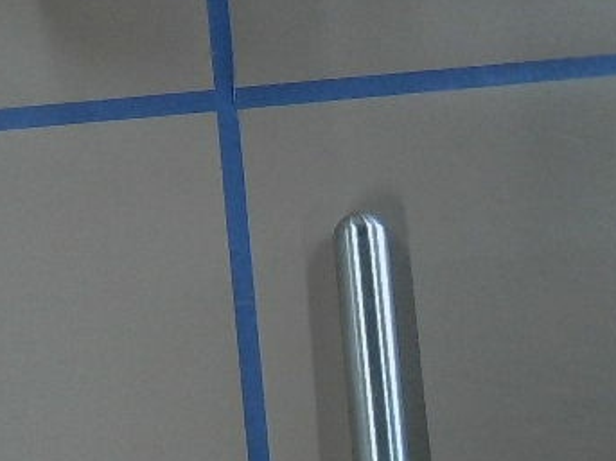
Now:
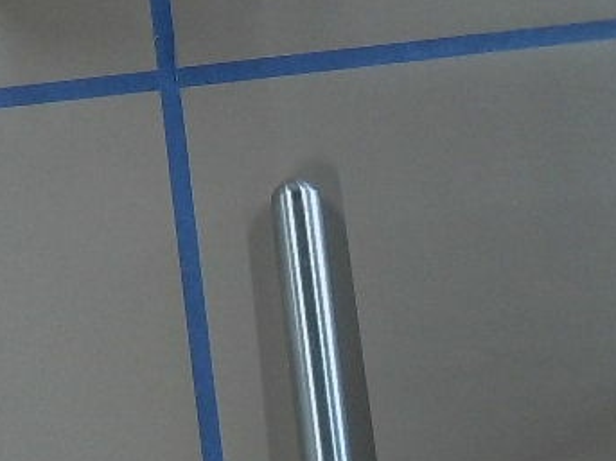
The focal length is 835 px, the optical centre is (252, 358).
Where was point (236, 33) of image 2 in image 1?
[299, 52]
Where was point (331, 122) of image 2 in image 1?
[398, 151]
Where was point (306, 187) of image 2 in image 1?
[372, 222]
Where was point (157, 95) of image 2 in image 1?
[213, 117]
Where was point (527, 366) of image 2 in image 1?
[598, 417]
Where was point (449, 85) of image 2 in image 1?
[526, 114]
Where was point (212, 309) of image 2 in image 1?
[267, 347]
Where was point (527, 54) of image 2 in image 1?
[609, 83]
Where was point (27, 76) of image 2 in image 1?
[75, 93]
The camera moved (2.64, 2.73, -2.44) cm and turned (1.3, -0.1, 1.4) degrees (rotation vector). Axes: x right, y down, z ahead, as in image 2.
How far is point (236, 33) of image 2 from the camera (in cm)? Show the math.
In image 1: (299, 52)
Lens distortion: small
With the camera's turn undone = (299, 52) rotated by (-1.3, 0.1, -1.4) degrees = (293, 72)
Parallax in x = 293 − 236 = 57 px
Pixels from centre = 293 − 252 = 41 px
Depth = (focal length × move right − pixels from centre × move ahead) ÷ parallax = (835 × 2.64 − 41 × (-2.44)) ÷ 57 = (2204.4 − (-100.04)) ÷ 57 = 2304.44 ÷ 57 = 40.4 cm
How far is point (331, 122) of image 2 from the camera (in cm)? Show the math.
In image 1: (398, 151)
Lens distortion: small
With the camera's turn undone = (398, 151) rotated by (-1.3, 0.1, -1.4) degrees = (394, 167)
Parallax in x = 394 − 331 = 63 px
Pixels from centre = 394 − 252 = 142 px
Depth = (focal length × move right − pixels from centre × move ahead) ÷ parallax = (835 × 2.64 − 142 × (-2.44)) ÷ 63 = (2204.4 − (-346.48)) ÷ 63 = 2550.88 ÷ 63 = 40.5 cm
